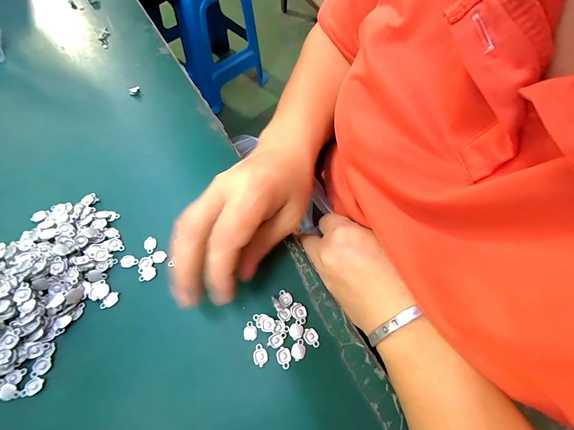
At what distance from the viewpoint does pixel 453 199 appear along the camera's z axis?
0.149 metres

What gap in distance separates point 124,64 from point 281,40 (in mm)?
1374

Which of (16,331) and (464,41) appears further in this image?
(16,331)

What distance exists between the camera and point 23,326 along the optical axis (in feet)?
0.634

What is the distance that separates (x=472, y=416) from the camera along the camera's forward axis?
14.6 cm

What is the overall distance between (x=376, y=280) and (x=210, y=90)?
1.208 m

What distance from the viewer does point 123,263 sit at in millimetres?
228

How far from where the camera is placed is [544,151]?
124 millimetres

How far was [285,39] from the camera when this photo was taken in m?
1.490

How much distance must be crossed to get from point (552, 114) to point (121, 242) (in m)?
0.277

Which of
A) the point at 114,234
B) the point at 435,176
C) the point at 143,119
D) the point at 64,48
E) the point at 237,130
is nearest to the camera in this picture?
the point at 435,176

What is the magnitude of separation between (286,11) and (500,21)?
1.846 m

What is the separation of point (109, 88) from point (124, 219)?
187mm

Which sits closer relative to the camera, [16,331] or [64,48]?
[16,331]

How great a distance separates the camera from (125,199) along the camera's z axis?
258 millimetres

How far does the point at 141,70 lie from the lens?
0.339 m

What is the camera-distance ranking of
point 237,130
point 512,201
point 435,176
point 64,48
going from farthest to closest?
point 237,130 → point 64,48 → point 435,176 → point 512,201

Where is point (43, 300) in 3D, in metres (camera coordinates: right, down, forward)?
(-0.178, 0.063, 0.205)

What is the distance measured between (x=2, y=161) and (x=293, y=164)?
0.286 metres

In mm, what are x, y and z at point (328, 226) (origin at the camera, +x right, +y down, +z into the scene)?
(34, 9, 231)

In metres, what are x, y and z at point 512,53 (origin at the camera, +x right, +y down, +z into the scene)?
(0.098, -0.070, 0.122)

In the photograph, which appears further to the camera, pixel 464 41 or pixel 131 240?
pixel 131 240

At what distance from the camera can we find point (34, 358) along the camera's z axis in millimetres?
194
